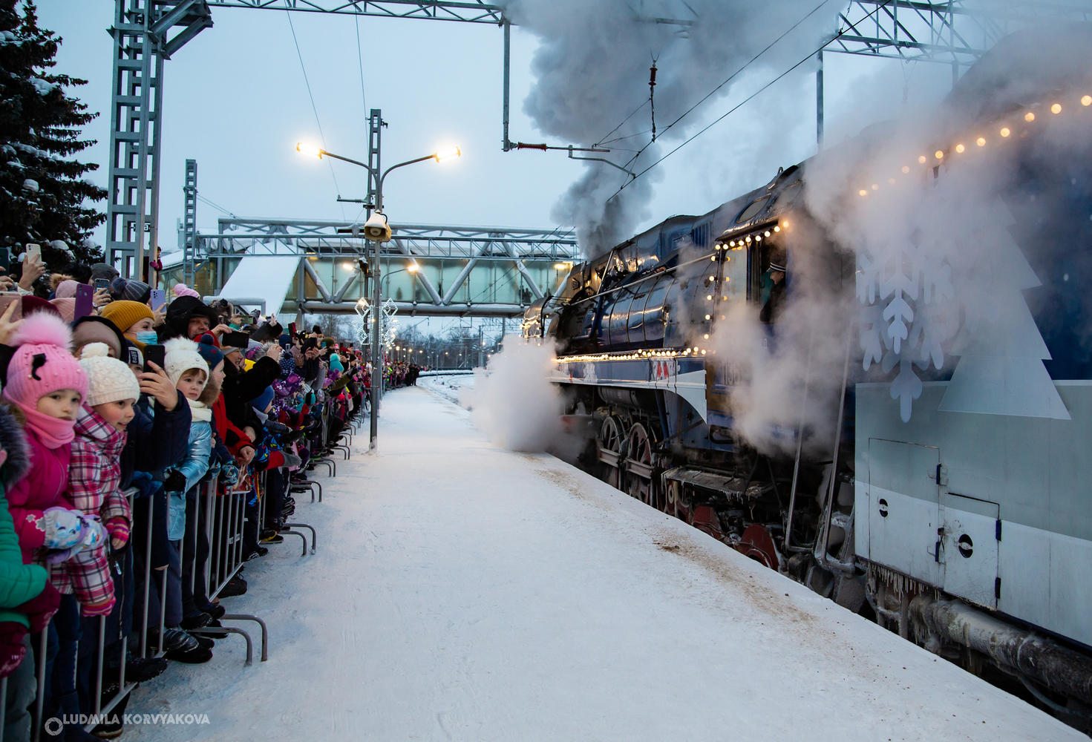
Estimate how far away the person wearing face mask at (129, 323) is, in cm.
323.8
